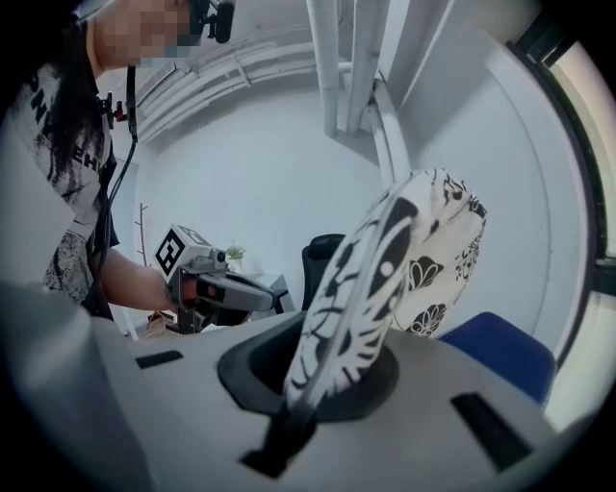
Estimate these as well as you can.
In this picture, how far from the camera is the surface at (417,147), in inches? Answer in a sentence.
The surface at (417,147) has a depth from the camera of 27.3 in.

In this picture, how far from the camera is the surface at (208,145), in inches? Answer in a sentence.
The surface at (208,145) has a depth from the camera of 54.2 in.

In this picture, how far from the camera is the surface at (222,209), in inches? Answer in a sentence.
The surface at (222,209) has a depth from the camera of 53.2 in.

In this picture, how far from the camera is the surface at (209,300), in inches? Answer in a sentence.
The surface at (209,300) has a depth from the camera of 6.2 in.

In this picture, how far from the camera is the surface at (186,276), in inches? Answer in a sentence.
The surface at (186,276) has a depth from the camera of 6.0 in.

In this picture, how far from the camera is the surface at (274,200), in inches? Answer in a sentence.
The surface at (274,200) has a depth from the camera of 50.1 in.

